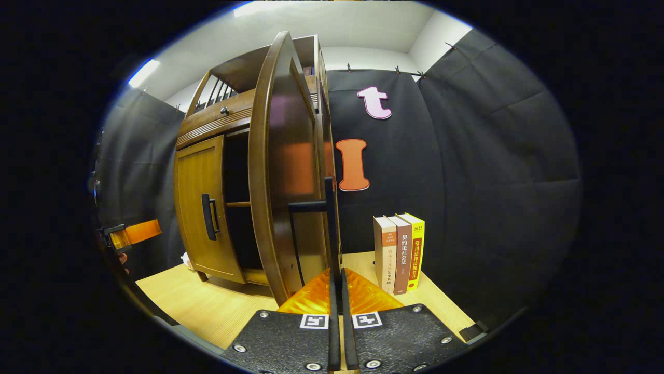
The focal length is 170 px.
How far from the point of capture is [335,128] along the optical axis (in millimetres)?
897

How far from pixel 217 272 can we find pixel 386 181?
937 mm

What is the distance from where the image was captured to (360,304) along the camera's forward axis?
0.076 metres

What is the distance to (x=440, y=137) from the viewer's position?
2.739 feet

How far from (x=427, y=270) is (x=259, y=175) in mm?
1166

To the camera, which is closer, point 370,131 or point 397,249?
point 397,249

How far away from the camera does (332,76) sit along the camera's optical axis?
2.988 ft

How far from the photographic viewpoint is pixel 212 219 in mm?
369

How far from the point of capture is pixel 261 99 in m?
0.104

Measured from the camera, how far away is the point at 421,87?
85.9 cm

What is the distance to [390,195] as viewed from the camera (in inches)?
34.65

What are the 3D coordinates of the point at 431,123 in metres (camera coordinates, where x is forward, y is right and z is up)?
(0.847, 0.633, 0.493)

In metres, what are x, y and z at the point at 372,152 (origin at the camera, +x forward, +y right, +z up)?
(0.887, 0.221, 0.245)

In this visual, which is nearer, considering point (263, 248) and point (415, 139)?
point (263, 248)

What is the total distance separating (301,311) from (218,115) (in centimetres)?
60.6

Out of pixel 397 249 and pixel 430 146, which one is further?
pixel 430 146

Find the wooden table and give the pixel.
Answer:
(207, 311)

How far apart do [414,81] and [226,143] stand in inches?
49.89
